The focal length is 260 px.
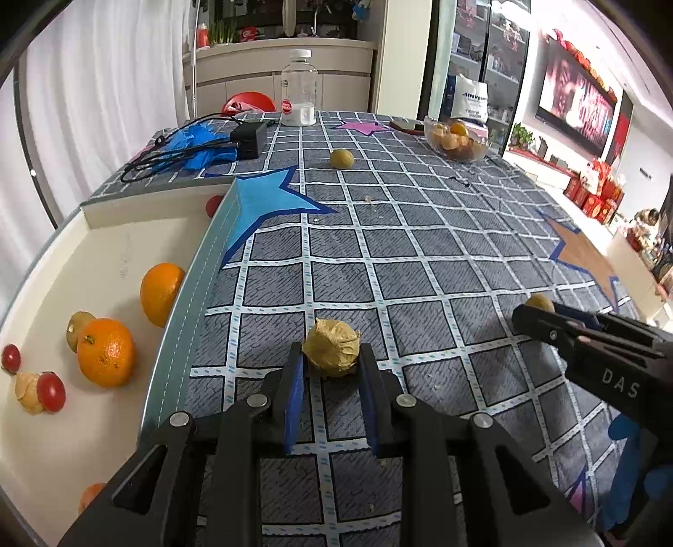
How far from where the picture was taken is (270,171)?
27.2 centimetres

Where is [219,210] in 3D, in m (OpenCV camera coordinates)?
(-0.074, -0.051, 0.157)

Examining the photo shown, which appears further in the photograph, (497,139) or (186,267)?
(497,139)

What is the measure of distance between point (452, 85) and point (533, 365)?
1.80 m

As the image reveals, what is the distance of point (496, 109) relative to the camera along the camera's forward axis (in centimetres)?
149.3

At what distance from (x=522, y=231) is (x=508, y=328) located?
0.519 feet

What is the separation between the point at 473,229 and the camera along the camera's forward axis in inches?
8.61

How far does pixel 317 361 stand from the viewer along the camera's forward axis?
10.9 cm

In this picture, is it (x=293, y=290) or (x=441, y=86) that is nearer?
(x=293, y=290)

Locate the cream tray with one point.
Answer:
(105,235)

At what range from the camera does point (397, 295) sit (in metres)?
0.16

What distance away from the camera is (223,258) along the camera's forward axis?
17.7 cm

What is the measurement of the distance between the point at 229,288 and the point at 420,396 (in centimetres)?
12.8

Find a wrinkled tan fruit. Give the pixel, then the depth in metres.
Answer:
(332, 346), 0.106 metres

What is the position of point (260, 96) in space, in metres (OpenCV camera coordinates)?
(-0.357, -0.984, 1.032)

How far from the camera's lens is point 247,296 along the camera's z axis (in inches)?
6.01

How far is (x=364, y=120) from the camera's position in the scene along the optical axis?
1.518 ft

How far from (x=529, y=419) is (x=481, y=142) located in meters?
0.46

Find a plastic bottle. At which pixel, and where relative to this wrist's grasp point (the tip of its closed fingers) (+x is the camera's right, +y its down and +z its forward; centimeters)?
(298, 95), offset (-5.6, -38.6, 24.5)
